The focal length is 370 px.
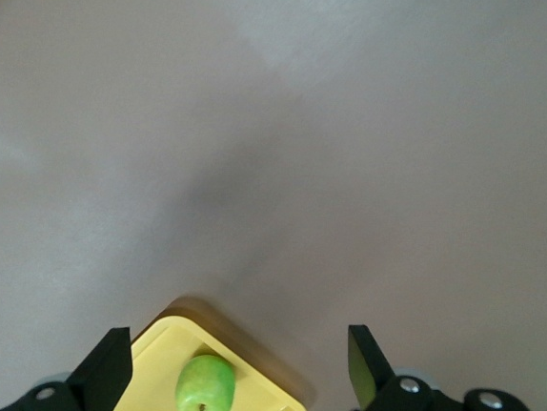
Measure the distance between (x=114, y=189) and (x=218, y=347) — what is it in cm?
24.0

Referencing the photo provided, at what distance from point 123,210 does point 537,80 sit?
1.611 ft

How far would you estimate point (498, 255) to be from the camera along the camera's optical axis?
469mm

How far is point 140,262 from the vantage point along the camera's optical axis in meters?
0.473

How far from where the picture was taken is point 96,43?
381 mm

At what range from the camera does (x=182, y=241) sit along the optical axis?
46.2cm

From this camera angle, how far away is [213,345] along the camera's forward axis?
476 millimetres

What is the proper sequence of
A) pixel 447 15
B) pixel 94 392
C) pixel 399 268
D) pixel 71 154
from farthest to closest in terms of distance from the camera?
pixel 399 268
pixel 71 154
pixel 447 15
pixel 94 392

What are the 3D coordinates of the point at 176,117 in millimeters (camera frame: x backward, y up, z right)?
(-409, 98, -108)

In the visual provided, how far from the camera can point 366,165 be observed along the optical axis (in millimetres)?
428

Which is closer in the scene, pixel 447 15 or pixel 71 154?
pixel 447 15

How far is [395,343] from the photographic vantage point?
20.36 inches

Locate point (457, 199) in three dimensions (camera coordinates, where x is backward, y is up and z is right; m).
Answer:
(-0.443, 0.007, 0.220)

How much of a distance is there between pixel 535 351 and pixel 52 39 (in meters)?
0.723

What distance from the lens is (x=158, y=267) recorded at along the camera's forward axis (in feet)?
1.559

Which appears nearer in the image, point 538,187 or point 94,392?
point 94,392

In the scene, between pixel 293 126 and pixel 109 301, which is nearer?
pixel 293 126

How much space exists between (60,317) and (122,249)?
0.145 metres

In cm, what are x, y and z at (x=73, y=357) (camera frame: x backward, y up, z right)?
(-52.3, -21.8, -28.7)

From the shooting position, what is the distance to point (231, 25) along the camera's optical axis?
37.6 cm

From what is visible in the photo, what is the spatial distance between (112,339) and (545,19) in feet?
1.564

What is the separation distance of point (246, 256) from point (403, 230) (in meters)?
0.198

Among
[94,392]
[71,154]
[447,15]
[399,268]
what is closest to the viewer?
[94,392]
